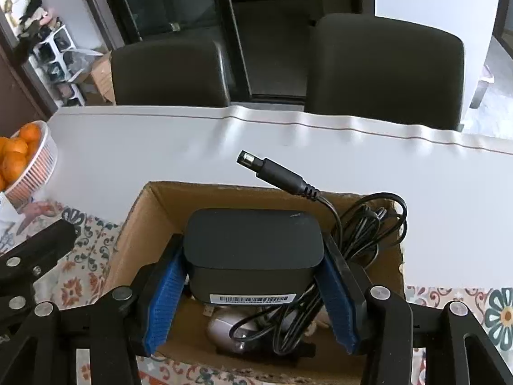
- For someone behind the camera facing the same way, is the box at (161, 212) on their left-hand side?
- yes
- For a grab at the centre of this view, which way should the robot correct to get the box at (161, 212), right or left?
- left
